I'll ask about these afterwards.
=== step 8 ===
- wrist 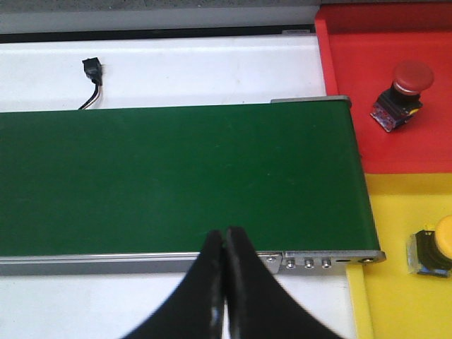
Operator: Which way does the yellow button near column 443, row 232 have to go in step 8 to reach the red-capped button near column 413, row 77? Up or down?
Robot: Up.
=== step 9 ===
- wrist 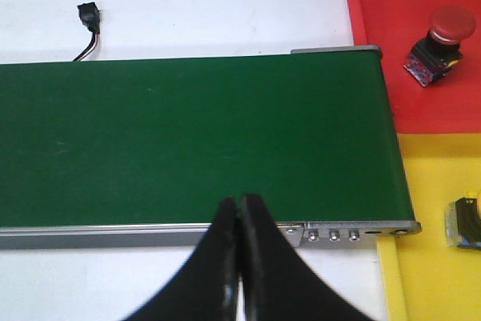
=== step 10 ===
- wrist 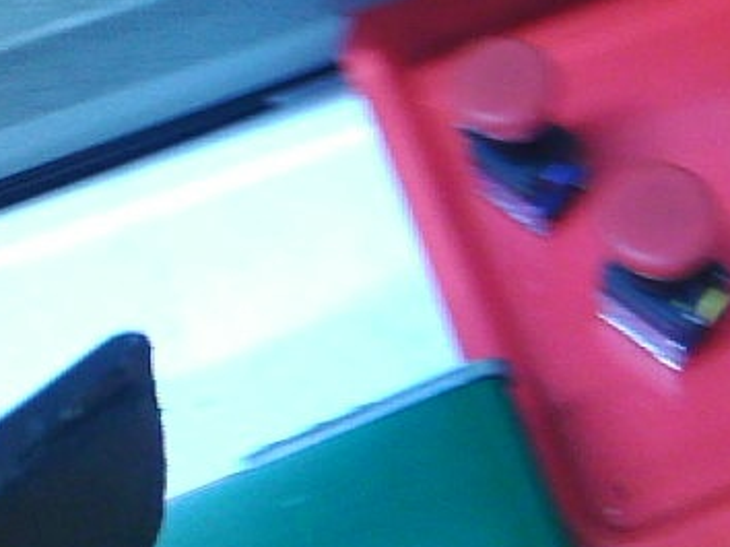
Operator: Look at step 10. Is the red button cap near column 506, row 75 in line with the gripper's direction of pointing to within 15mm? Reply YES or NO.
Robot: NO.
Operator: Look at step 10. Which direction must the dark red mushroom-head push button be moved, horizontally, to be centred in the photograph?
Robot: Left.
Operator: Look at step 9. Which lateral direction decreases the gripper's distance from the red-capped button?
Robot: Right.
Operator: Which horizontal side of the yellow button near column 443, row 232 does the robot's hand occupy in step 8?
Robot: Left.
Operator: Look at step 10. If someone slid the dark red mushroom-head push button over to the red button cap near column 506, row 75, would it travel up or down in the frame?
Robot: Up.
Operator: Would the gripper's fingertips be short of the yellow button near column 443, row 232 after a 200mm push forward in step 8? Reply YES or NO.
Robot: NO.
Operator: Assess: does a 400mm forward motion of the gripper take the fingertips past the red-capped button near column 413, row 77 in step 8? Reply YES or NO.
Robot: YES.
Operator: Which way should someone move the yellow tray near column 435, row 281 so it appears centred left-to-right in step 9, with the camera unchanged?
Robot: Left.
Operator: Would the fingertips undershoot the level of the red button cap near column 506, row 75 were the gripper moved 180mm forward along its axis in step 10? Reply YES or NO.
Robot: YES.
